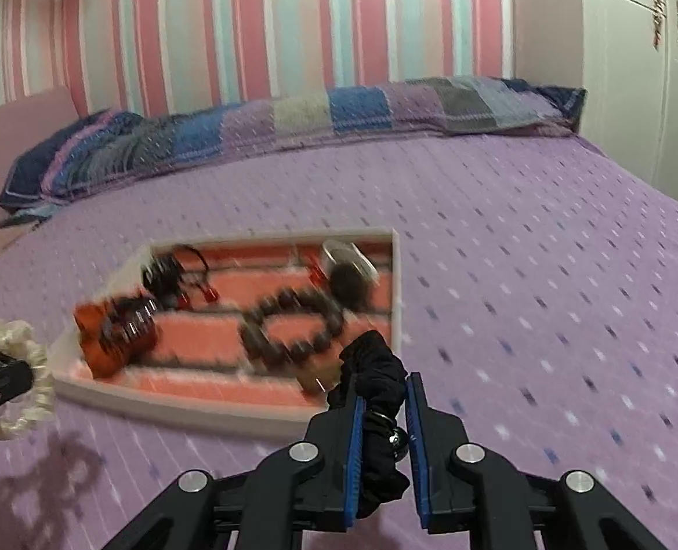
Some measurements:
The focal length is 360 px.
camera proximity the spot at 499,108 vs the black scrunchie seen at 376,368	black scrunchie seen at 376,368
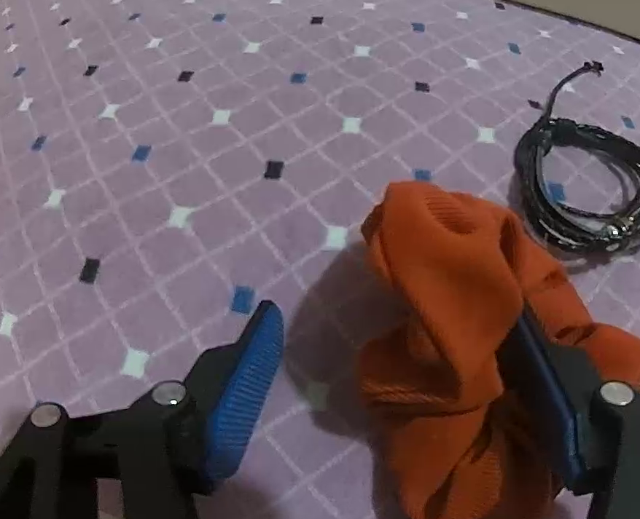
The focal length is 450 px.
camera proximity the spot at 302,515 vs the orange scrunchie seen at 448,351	orange scrunchie seen at 448,351
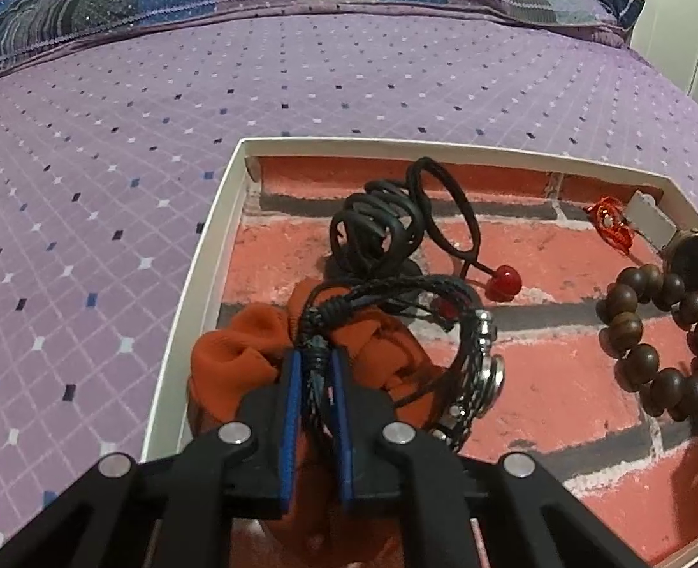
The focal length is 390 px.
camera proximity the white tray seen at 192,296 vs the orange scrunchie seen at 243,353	orange scrunchie
